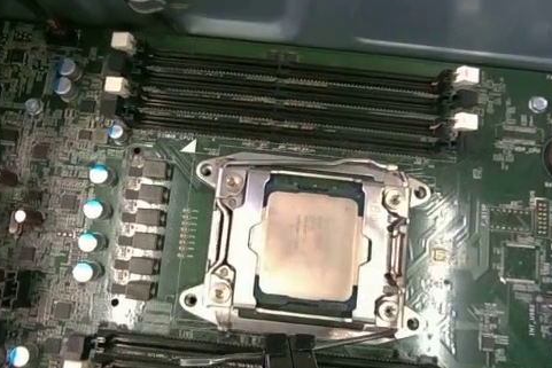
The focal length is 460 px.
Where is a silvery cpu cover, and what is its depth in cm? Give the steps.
Position in the image: (235, 242)
Endpoints: (210, 239), (403, 253)
Size in the image = √((403 − 210)² + (253 − 239)²) = 194 px
Real size ≈ 8.1 cm
Distance from the camera = focal length × real size / size in the image = 460 × 8.1 / 194 = 19.2 cm
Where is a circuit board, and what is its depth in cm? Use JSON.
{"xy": [515, 242], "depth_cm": 19.6}
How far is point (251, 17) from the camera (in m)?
0.201
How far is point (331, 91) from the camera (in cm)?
20.4
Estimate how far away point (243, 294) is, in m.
0.186
